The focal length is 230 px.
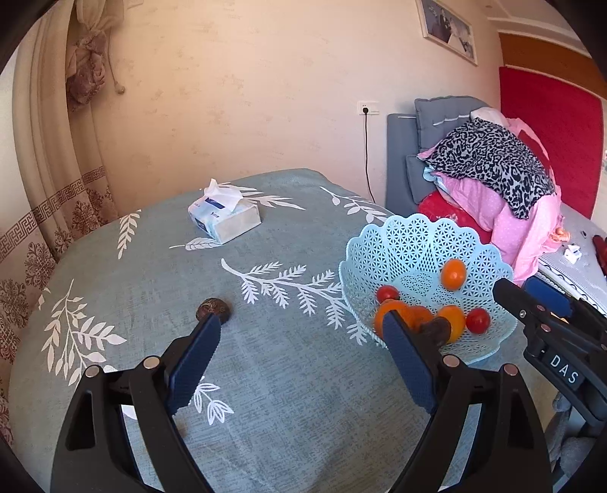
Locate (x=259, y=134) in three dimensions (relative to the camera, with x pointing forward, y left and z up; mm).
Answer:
(1078, 213, 591)

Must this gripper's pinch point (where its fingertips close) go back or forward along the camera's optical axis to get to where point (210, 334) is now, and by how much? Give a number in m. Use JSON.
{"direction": "back", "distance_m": 0.036}

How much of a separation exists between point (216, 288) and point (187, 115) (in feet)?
3.244

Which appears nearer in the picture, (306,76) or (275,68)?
(275,68)

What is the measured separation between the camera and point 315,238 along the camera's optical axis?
38.3cm

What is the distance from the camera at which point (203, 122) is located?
92.5 centimetres

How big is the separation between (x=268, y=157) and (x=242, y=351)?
1114 mm

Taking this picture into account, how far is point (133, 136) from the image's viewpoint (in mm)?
791

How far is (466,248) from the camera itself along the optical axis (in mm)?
261

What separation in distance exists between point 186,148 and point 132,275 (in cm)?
86.0

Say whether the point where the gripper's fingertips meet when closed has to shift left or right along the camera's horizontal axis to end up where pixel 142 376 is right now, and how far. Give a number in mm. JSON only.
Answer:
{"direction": "left", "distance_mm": 52}

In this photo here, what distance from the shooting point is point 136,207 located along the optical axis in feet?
3.137

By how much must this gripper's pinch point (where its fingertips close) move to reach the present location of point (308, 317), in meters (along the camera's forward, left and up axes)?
(0.127, -0.009, -0.041)

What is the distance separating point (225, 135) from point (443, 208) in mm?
1300

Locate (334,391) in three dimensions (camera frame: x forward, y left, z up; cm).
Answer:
(18.3, -3.0, -12.8)

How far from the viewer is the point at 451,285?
24.0 cm

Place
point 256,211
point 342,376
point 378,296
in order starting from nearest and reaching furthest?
1. point 342,376
2. point 378,296
3. point 256,211

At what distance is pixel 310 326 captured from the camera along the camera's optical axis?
0.814 feet

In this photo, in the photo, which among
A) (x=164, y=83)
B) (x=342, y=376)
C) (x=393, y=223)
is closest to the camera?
(x=342, y=376)

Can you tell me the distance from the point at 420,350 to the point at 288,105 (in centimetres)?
127.1

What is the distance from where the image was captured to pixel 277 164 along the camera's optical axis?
3.935 ft

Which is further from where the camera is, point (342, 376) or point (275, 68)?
point (275, 68)

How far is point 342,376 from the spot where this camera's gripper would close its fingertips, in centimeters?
11.2

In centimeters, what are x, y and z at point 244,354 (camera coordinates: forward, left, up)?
(22.3, 5.9, -10.8)

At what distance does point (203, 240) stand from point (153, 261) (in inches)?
4.07

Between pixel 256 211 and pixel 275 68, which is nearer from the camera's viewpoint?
pixel 256 211

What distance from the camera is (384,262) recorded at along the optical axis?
296 mm
